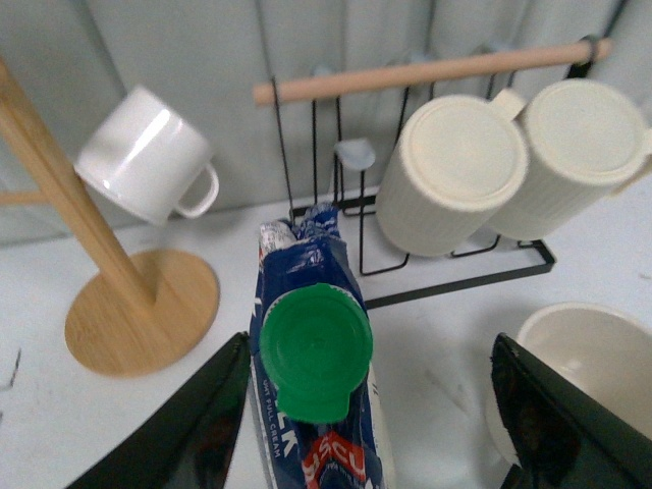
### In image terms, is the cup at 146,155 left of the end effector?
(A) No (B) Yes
B

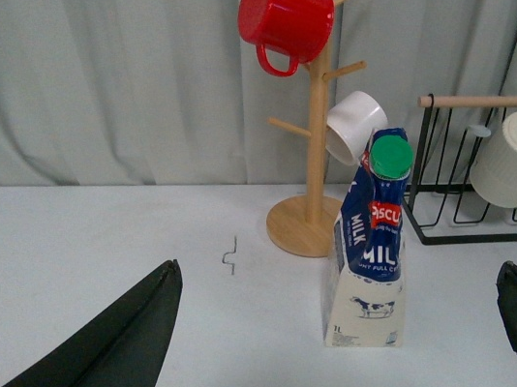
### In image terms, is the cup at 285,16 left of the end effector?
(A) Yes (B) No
A

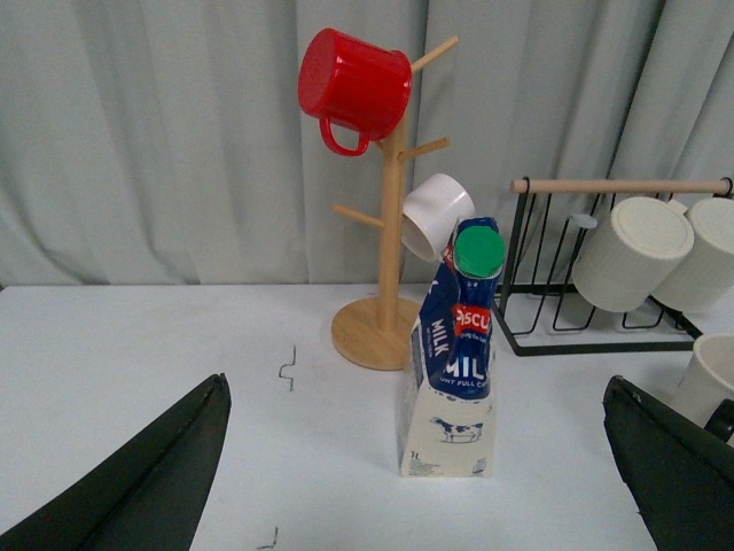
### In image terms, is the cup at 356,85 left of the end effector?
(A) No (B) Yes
B

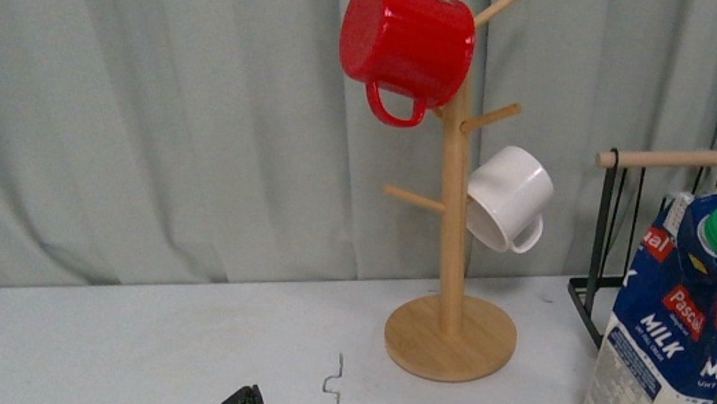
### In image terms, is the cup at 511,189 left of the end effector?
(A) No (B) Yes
A

